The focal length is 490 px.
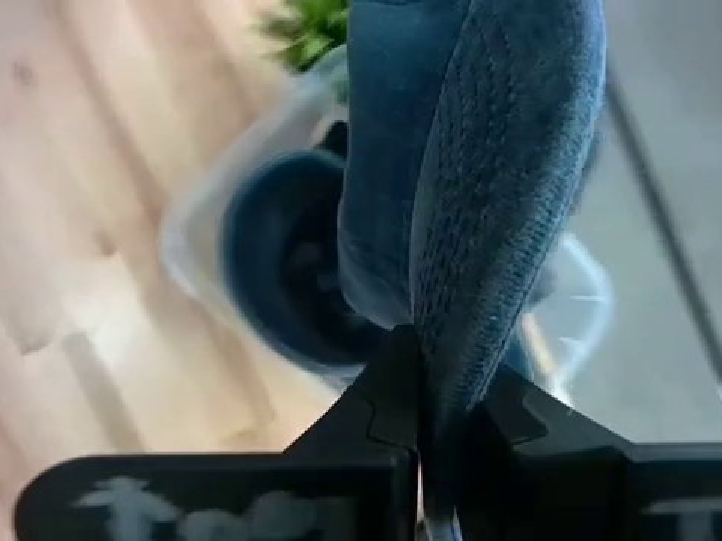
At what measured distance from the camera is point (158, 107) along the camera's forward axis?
410 mm

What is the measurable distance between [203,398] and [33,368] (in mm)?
124

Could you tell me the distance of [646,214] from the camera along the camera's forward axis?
1.630 m

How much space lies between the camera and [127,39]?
407 millimetres

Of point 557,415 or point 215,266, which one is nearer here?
point 557,415

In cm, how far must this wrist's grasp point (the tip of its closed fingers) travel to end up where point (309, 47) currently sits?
28.0

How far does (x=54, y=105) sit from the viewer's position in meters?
0.391

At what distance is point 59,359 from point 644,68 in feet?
6.422

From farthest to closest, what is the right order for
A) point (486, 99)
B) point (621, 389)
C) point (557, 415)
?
point (621, 389), point (486, 99), point (557, 415)

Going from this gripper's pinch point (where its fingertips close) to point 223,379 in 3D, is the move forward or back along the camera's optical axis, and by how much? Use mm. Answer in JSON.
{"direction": "forward", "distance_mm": 302}

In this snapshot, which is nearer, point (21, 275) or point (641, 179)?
point (21, 275)

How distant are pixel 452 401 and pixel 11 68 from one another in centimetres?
45.2

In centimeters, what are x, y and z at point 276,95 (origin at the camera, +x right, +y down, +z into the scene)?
(-7.4, -15.5, 43.6)

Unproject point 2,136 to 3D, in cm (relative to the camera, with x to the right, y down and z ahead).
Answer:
(-27.0, -10.2, 38.0)

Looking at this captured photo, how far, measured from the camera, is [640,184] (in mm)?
1633

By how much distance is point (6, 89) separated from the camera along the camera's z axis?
38.3cm

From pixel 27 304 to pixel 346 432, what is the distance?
401mm

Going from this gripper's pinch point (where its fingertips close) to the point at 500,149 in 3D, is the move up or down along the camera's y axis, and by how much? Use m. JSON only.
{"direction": "up", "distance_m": 0.038}

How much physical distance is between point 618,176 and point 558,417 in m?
1.798

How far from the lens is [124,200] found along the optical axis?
1.310 ft

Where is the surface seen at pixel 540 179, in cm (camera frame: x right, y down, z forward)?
(2.7, -1.4, 7.2)

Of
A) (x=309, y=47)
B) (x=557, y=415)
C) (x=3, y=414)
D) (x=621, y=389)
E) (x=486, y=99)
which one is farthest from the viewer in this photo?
(x=621, y=389)

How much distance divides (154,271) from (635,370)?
162.1cm

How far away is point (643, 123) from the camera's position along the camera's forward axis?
1.655 m

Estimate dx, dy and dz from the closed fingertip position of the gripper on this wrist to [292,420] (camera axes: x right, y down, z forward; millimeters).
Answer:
(-74, 110, 314)

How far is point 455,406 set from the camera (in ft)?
0.257

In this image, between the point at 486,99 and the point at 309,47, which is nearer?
the point at 486,99
